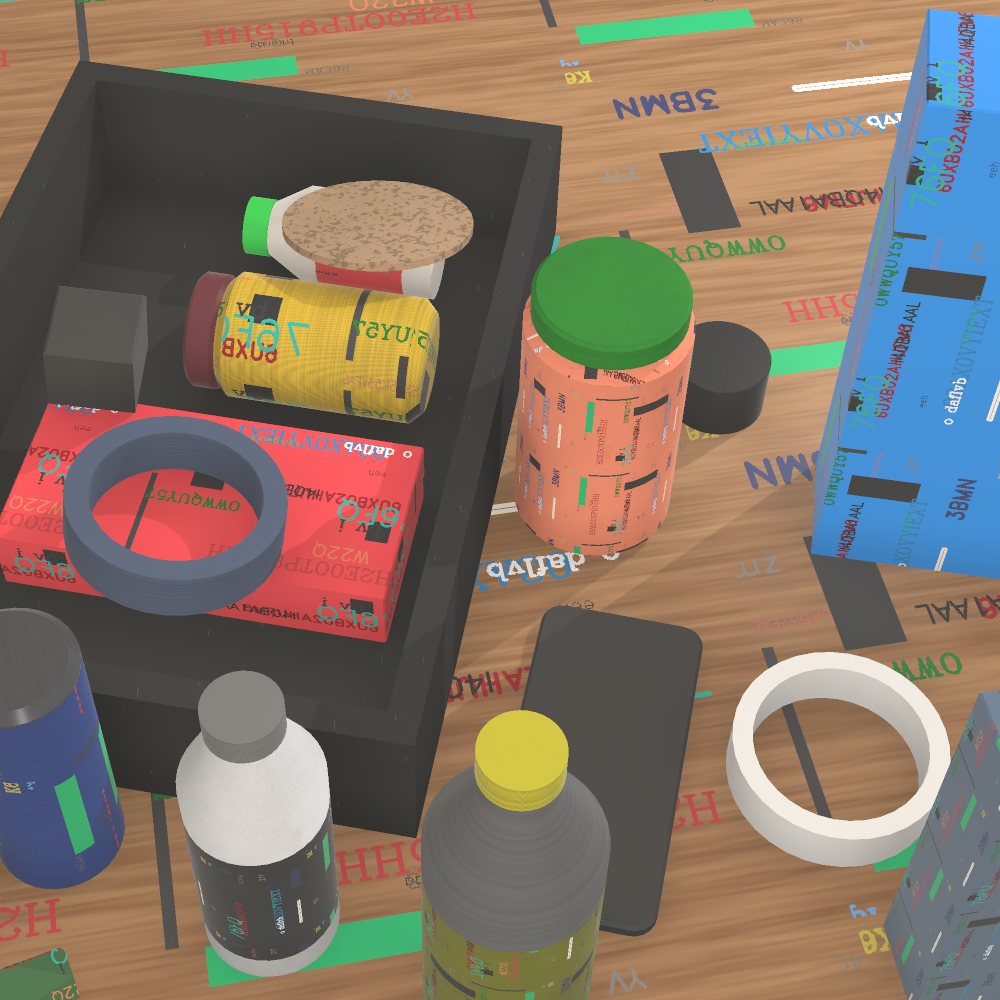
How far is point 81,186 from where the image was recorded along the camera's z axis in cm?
99.4

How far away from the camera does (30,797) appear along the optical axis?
0.720 metres

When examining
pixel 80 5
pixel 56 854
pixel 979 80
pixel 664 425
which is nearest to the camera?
pixel 979 80

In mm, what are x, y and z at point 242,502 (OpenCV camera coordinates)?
(-118, 1, 864)

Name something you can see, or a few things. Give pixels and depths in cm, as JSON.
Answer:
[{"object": "box", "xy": [205, 517], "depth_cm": 85.8}, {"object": "can", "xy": [52, 758], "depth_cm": 70.6}]

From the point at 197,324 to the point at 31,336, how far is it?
10.2cm

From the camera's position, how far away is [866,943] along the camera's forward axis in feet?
2.550

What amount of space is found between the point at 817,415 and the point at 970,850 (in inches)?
13.13

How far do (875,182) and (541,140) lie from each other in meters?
0.215

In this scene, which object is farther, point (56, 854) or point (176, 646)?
point (176, 646)

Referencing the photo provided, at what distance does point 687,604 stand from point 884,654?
0.305 feet

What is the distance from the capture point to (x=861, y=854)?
79.1cm

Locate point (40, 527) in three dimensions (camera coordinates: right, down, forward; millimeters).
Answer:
(-208, 12, 853)

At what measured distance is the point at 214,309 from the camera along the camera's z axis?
91.0cm

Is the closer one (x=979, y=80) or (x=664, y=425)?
(x=979, y=80)

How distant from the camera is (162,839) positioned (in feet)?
2.620

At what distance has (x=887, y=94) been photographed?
1.118 m

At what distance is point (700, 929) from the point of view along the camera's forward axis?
30.68 inches
